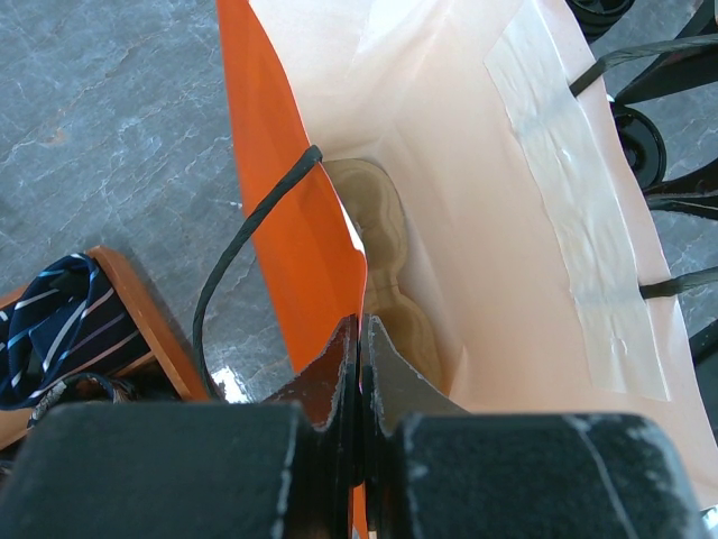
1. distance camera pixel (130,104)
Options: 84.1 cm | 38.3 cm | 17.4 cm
38.3 cm
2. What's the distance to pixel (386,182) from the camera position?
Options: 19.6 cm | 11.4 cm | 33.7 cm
33.7 cm
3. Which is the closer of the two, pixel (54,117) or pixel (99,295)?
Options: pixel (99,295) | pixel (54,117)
pixel (99,295)
